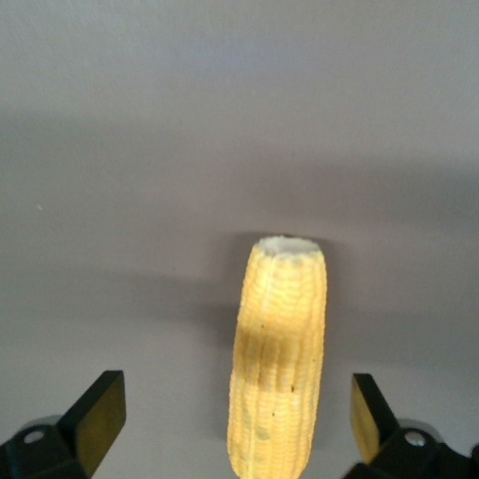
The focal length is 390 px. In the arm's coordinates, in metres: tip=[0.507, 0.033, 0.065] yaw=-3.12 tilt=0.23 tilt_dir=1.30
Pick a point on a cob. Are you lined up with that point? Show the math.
Cob: at (276, 354)
Going straight down, the gripper lands at: (247, 346)
Gap right in the image ≈ 0.015 m
Gap up in the image ≈ -0.002 m
Image right, in the arm's axes = (cos(yaw), sin(yaw)) = (cos(-3.12), sin(-3.12)) = (-1.000, -0.022)
Image up, in the arm's axes = (-sin(yaw), cos(yaw)) = (0.022, -1.000)
Move = gap right · image right + gap up · image up = 0.015 · (-1.000, -0.022) + (-0.002) · (0.022, -1.000) = (-0.015, 0.002) m
Goal = tip + move = (0.507, 0.033) + (-0.015, 0.002) = (0.492, 0.035) m
Length of the move = √((-0.015)² + 0.002²) = 0.015 m
Lined up (within 0.02 m)? 0.015 < 0.02, so yes
